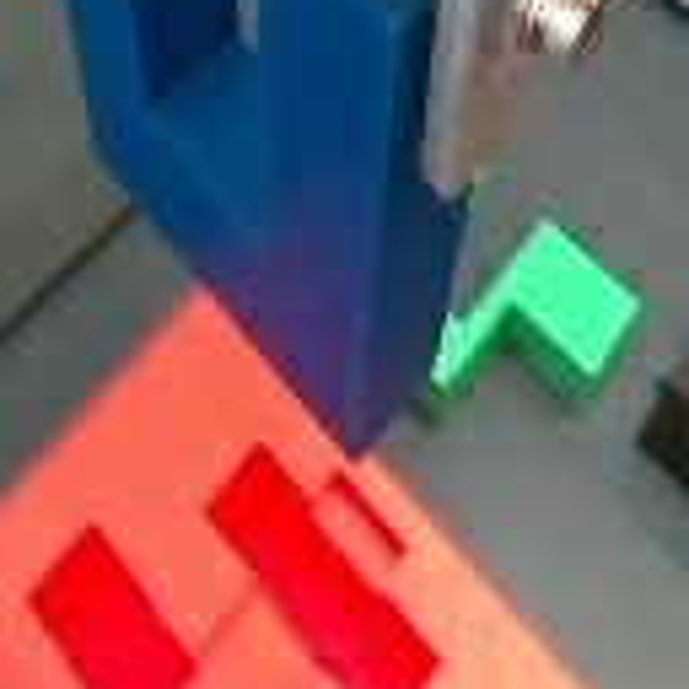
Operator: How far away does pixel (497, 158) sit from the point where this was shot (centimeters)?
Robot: Approx. 51.1 centimeters
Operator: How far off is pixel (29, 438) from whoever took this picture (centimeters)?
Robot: Approx. 42.9 centimeters
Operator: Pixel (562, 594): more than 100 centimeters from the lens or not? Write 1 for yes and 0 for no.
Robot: 0
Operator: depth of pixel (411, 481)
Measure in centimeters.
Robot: Approx. 42.6 centimeters
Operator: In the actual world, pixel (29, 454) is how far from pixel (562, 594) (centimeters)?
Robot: Approx. 26.5 centimeters
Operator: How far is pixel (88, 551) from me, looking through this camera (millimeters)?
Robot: Approx. 373 millimeters
